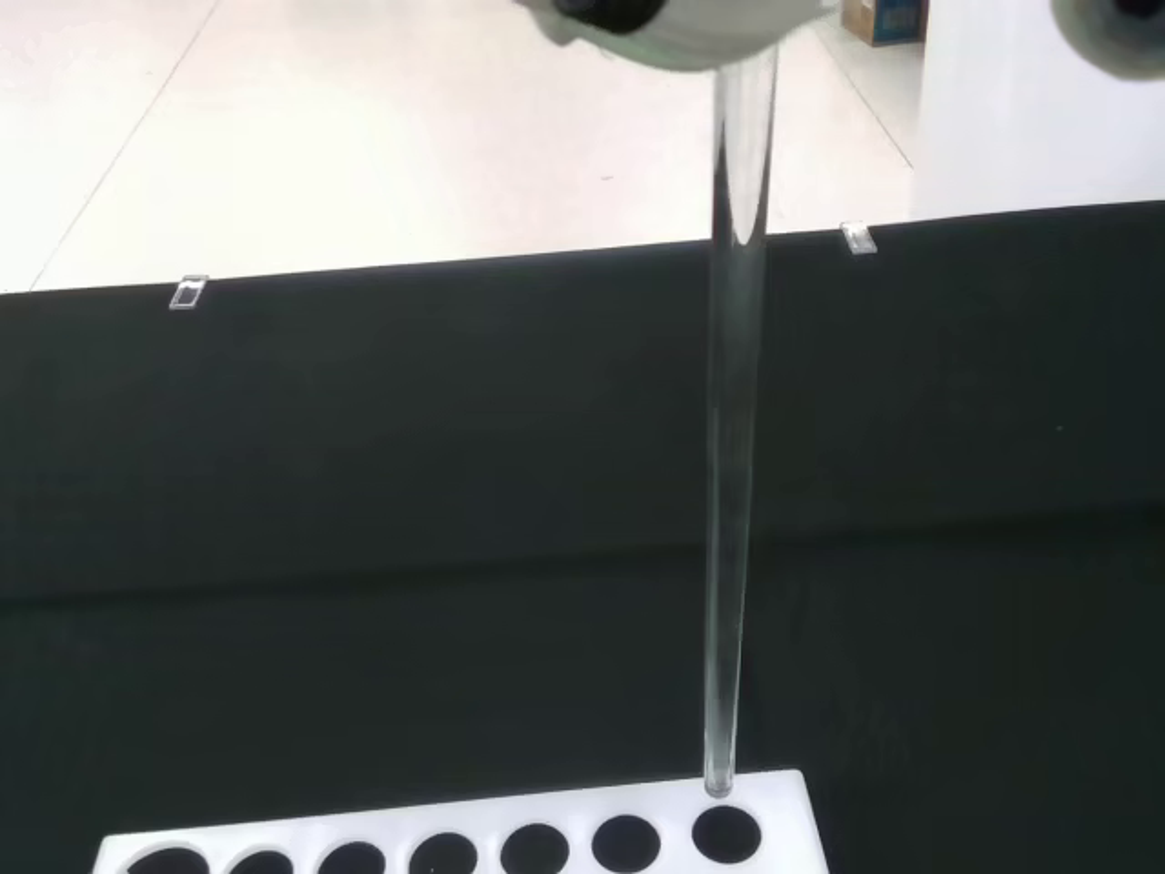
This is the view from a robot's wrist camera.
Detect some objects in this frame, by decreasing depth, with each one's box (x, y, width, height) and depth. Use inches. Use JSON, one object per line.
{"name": "clear plastic clip", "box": [841, 222, 36, 33], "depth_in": 34.0}
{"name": "clear plastic clip", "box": [169, 275, 40, 36], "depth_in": 33.6}

